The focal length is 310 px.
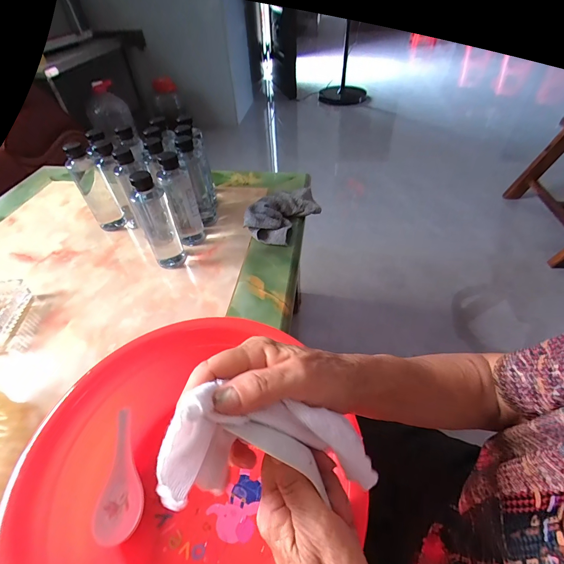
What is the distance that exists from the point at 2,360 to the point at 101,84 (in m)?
1.68

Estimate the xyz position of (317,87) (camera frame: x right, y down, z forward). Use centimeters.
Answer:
(27.1, -146.8, 235.8)

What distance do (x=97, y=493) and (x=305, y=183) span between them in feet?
2.29

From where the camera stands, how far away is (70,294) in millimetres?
548

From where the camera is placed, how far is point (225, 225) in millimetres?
671

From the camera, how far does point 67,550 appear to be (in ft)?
0.89

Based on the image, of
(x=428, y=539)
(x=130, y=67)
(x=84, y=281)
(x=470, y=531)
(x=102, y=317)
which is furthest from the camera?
(x=130, y=67)

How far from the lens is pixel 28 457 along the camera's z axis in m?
0.29

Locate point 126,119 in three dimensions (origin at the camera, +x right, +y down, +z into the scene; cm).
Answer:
(-84.5, -88.1, 170.2)

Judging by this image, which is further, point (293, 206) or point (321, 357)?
point (293, 206)

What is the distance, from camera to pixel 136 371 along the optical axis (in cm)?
36.4

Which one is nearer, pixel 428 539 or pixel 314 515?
pixel 314 515

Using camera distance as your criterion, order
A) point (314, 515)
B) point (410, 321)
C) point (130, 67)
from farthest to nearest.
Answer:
point (130, 67) → point (410, 321) → point (314, 515)

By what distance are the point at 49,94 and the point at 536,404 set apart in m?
2.12

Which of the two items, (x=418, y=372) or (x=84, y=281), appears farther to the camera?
(x=84, y=281)

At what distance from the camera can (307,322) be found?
3.599 ft

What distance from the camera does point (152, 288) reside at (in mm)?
558

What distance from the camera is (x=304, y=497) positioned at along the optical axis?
0.610ft

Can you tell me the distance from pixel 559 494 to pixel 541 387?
7.4 cm

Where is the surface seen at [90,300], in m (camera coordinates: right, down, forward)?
(-0.329, 0.032, 0.538)

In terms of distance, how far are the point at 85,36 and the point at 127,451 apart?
2.53 meters

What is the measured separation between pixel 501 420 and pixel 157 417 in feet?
1.20

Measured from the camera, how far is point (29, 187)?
2.773 feet
